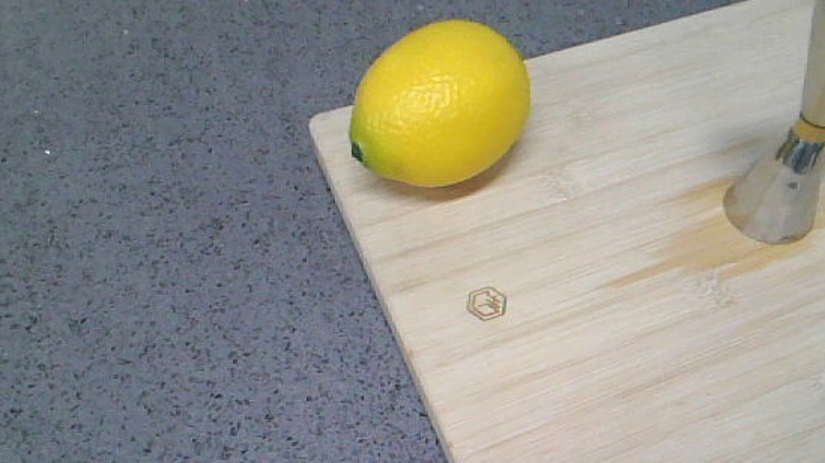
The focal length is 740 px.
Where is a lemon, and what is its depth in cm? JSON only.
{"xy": [441, 110], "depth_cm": 30.0}
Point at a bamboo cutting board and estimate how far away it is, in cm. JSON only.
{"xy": [704, 403], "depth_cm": 29.0}
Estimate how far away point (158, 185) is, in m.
0.368
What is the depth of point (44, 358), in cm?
31.4
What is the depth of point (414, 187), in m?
0.346
